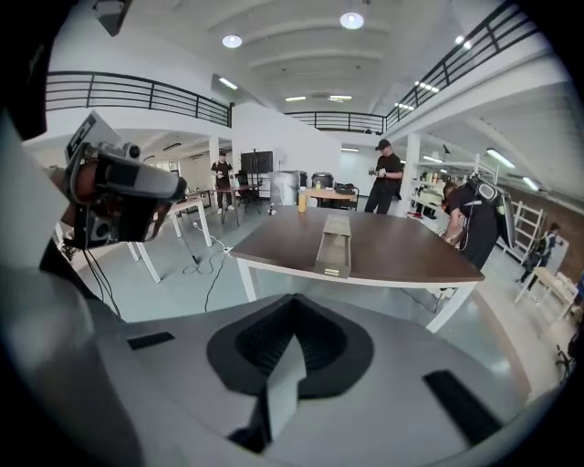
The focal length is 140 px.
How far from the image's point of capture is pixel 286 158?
4.035 m

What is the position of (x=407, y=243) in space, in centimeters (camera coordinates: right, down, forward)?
(59.8, 7.6, 60.6)

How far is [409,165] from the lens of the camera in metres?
2.486

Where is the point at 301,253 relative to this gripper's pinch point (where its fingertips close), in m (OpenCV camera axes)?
(0.035, 0.042, 0.424)

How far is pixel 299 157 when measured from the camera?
3951 millimetres

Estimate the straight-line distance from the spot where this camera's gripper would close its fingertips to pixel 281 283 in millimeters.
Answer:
1333

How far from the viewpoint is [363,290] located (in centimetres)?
122.1

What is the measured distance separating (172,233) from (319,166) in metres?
4.178

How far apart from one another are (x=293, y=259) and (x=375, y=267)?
301mm

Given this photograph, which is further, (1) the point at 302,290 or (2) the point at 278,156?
(2) the point at 278,156

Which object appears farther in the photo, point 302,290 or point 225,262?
point 225,262

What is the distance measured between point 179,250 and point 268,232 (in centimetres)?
200.0

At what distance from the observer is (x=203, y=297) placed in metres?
1.081

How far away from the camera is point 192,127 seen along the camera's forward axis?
8.757ft

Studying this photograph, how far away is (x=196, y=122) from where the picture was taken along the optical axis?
2738mm

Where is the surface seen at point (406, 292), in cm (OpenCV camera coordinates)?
(116.6, 66.2, 111.9)

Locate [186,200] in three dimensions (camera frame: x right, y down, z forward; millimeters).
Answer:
(-1351, -358, 1448)

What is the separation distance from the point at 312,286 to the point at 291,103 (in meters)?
8.115

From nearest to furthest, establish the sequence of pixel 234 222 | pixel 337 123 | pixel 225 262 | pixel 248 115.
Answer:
pixel 225 262 → pixel 234 222 → pixel 248 115 → pixel 337 123

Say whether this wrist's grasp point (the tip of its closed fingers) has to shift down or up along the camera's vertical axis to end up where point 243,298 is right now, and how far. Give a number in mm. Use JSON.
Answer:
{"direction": "down", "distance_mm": 583}

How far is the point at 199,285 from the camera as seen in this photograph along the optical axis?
3.997 ft

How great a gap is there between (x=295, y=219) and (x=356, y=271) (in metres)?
0.535

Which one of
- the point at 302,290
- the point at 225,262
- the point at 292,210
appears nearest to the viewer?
the point at 292,210

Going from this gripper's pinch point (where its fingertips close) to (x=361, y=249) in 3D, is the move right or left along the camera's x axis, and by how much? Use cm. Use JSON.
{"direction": "right", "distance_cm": 30.1}

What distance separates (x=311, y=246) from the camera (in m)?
0.575

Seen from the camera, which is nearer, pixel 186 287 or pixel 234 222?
pixel 186 287

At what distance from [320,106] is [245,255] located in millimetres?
7968
